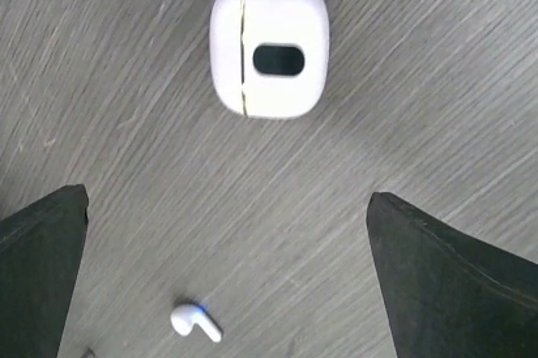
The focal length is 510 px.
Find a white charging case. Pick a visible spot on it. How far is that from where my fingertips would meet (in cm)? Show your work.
Where the fingertips would meet: at (224, 202), depth ≈ 14.9 cm
White charging case: at (268, 24), depth ≈ 18.1 cm
Forward = object depth - fingertip depth = 18.1 - 14.9 = 3.2 cm
Right of the fingertips ≈ 1.5 cm
Down from the fingertips ≈ -5.9 cm
Straight-line distance = √(forward² + right² + down²) = √(3.2² + 1.5² + (-5.9)²) = 6.9 cm
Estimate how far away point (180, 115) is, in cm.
23.3
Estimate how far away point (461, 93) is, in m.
0.196
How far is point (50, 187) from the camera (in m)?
0.274
